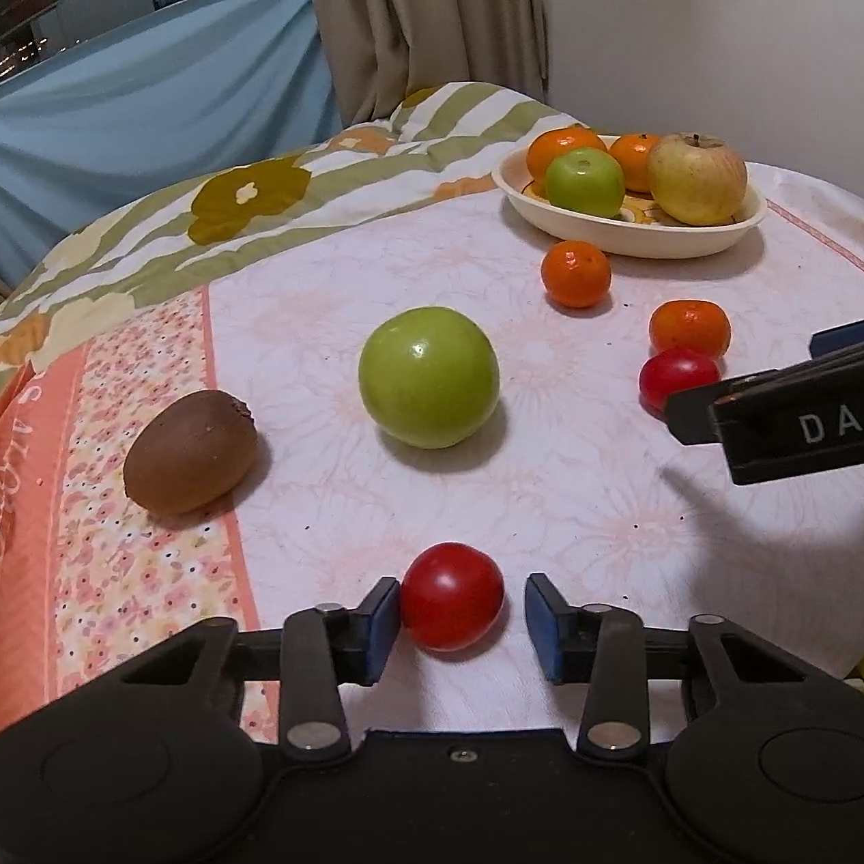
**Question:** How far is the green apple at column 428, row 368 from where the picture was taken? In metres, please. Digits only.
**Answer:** 0.178

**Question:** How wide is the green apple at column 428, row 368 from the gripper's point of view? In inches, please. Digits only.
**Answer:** 2.1

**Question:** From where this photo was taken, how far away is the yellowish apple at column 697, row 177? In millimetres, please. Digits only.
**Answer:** 257

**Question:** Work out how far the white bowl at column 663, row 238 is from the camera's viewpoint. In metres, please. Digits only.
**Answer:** 0.250

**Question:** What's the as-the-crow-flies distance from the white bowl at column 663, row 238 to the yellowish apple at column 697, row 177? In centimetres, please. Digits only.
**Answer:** 6.5

